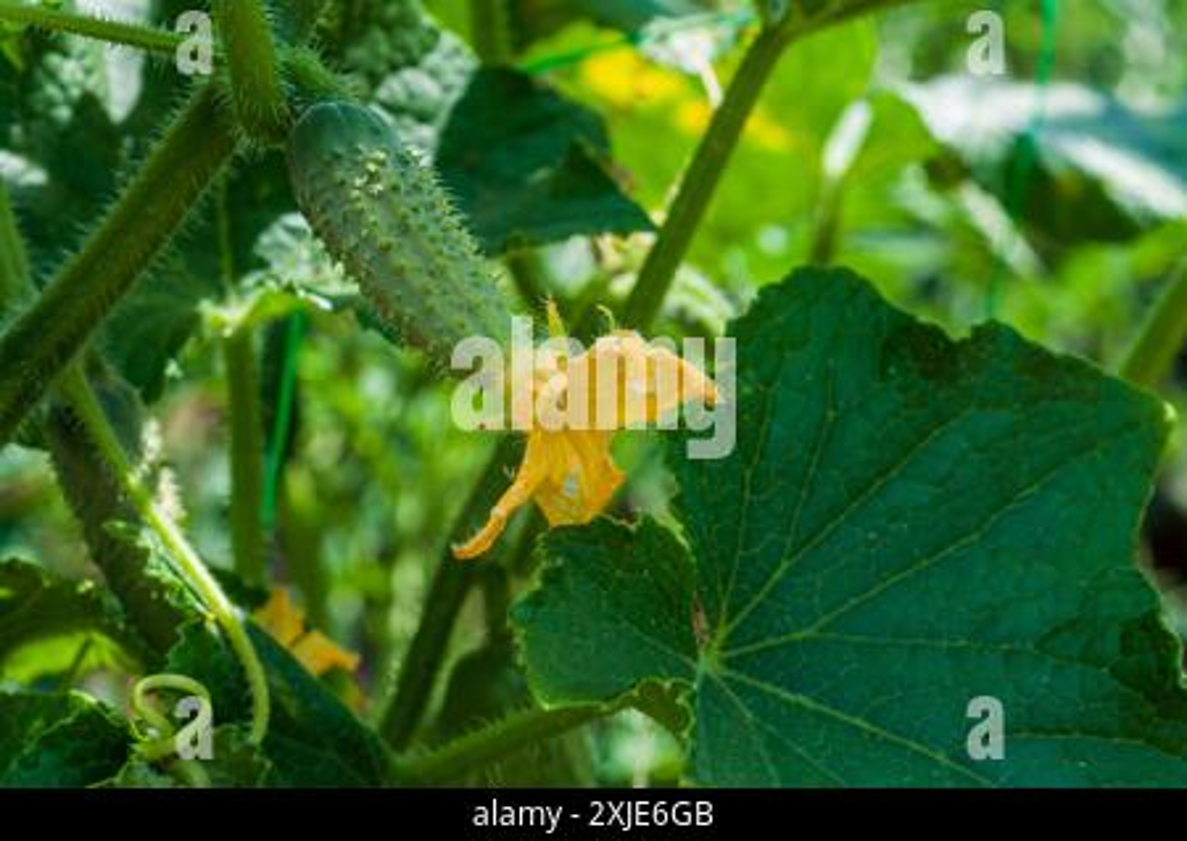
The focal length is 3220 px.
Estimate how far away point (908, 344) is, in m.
0.693
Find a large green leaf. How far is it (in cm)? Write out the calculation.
Position in the image: (531, 164)
Edges: (455, 106), (629, 233)
Apparent size = √((629 - 455)² + (233 - 106)²) = 215 px
Actual size ≈ 5.4 cm
Distance = focal length · actual size / apparent size = 3220 · 5.4 / 215 = 80.9 cm
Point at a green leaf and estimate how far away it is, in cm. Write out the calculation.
Position in the image: (294, 713)
Edges: (183, 636), (381, 784)
Apparent size = √((381 - 183)² + (784 - 636)²) = 247 px
Actual size ≈ 5.5 cm
Distance = focal length · actual size / apparent size = 3220 · 5.5 / 247 = 71.7 cm
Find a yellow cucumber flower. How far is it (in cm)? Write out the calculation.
Position in the image: (586, 425)
Edges: (465, 560), (658, 346)
Apparent size = √((658 - 465)² + (560 - 346)²) = 288 px
Actual size ≈ 5.4 cm
Distance = focal length · actual size / apparent size = 3220 · 5.4 / 288 = 60.4 cm
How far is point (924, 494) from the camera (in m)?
0.685
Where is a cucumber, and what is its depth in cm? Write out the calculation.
Position in the image: (394, 230)
Edges: (307, 112), (502, 344)
Apparent size = √((502 - 307)² + (344 - 112)²) = 303 px
Actual size ≈ 5.8 cm
Distance = focal length · actual size / apparent size = 3220 · 5.8 / 303 = 61.6 cm
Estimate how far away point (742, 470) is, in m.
0.681
